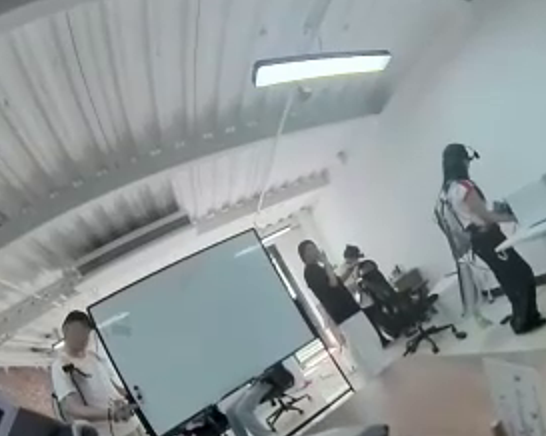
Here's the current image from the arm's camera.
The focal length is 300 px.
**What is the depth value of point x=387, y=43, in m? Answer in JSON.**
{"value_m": 2.76}

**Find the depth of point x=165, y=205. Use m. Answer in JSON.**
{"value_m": 3.85}

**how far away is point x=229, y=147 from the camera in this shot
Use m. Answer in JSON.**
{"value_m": 3.13}

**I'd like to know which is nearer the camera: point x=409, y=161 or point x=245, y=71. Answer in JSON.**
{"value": "point x=245, y=71"}

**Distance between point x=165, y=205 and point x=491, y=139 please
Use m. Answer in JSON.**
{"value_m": 3.65}

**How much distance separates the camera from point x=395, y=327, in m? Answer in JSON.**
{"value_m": 2.68}

